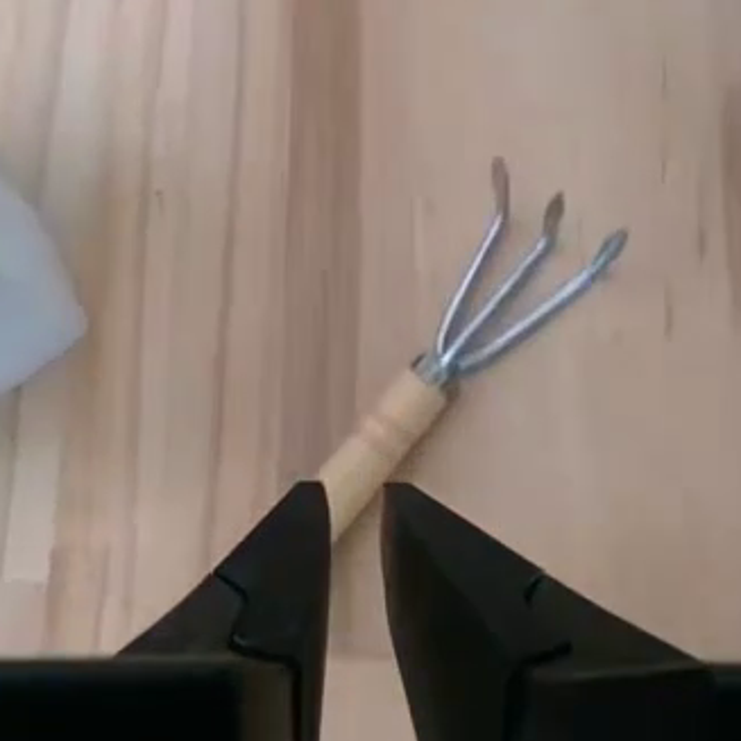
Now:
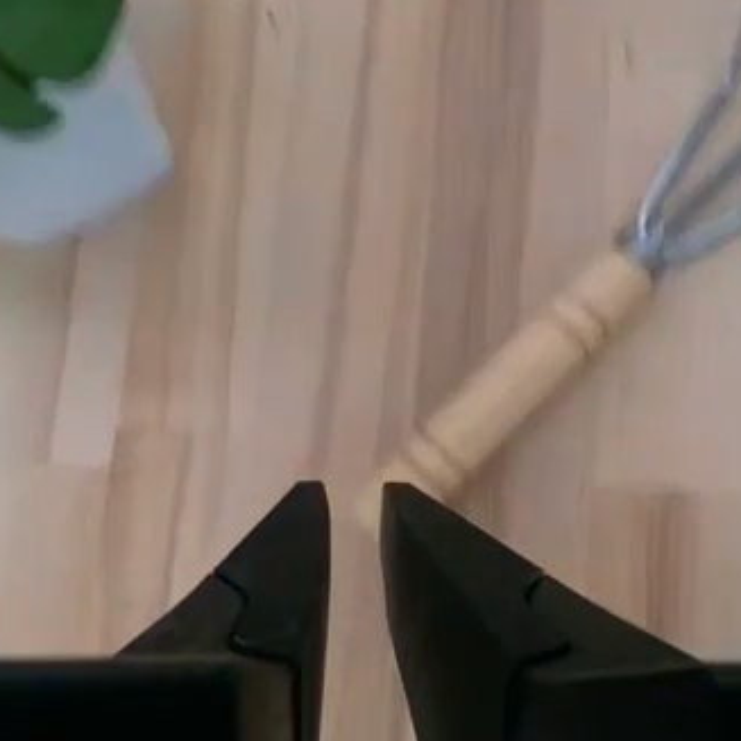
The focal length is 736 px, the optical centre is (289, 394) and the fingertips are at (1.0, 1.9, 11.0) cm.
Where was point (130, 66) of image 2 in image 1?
[49, 253]
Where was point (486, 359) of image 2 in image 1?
[317, 471]
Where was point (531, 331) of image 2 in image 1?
[347, 447]
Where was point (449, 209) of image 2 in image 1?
[294, 350]
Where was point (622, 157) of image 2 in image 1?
[423, 290]
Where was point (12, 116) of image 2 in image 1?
out of view
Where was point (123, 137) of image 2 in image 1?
[33, 318]
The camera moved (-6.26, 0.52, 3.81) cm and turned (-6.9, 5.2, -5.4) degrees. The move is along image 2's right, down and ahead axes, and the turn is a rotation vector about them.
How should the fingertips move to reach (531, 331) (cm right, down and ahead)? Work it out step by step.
Same point in image 1: (347, 447)
Lens distortion: small
Without the rotation = (347, 447) rotated by (6.9, -5.2, 5.4) degrees = (279, 360)
Disparity in x = 279 - 531 = -252 px
Pixels from centre = 279 - 289 = -10 px
Depth = (focal length · move right - pixels from centre · move ahead) / disparity = (736 · (-6.26) - (-10) · 3.81) / (-252) = (-4607.36 - (-38.1)) / (-252) = -4569.26 / (-252) = 18.1 cm
Right of the camera = (x - centre x) · depth / focal length = (531 - 289) · 18.1 / 736 = 6.0 cm
Down from the camera = (y - centre y) · depth / focal length = (331 - 394) · 18.1 / 736 = -1.5 cm
From the fingertips = (right, down, depth) - fingertips = (6.0, -1.5, 18.1) - (1.0, 1.9, 11.0) = (5.0, -3.4, 7.1) cm
Is that point where the fingertips would close? no
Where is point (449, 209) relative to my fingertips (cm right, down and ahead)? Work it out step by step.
Same point in image 1: (294, 350)
Lens distortion: small
Without the rotation = (294, 350) rotated by (6.9, -5.2, 5.4) degrees = (235, 257)
Disparity in x = 235 - 449 = -214 px
Pixels from centre = 235 - 289 = -54 px
Depth = (focal length · move right - pixels from centre · move ahead) / disparity = (736 · (-6.26) - (-54) · 3.81) / (-214) = (-4607.36 - (-205.74)) / (-214) = -4401.62 / (-214) = 20.6 cm
Right of the camera = (x - centre x) · depth / focal length = (449 - 289) · 20.6 / 736 = 4.5 cm
Down from the camera = (y - centre y) · depth / focal length = (209 - 394) · 20.6 / 736 = -5.2 cm
From the fingertips = (right, down, depth) - fingertips = (4.5, -5.2, 20.6) - (1.0, 1.9, 11.0) = (3.5, -7.1, 9.6) cm
Is that point where the fingertips would close? no
